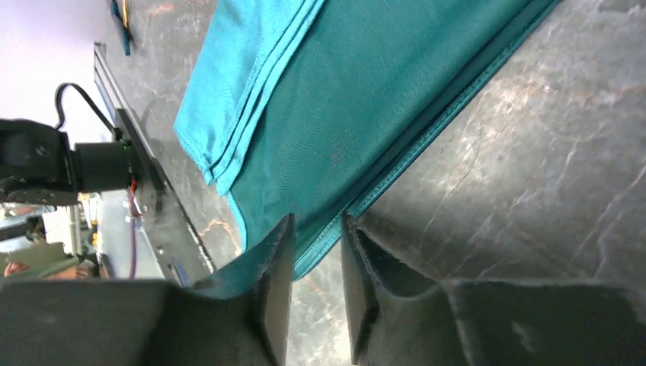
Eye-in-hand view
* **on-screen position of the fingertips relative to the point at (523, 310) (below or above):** Above
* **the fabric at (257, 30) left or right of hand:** Left
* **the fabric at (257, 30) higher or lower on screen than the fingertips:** Higher
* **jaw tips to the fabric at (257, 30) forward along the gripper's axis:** 11 cm
